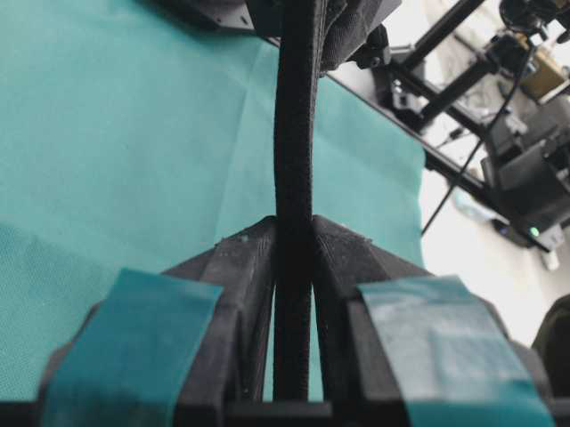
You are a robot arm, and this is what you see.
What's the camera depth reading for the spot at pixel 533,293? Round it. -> around 2.9 m
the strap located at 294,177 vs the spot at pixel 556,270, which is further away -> the spot at pixel 556,270
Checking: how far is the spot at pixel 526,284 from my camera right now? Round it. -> around 3.0 m
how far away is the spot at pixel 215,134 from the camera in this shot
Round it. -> around 0.5 m
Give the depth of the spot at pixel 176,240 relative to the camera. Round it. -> around 0.4 m
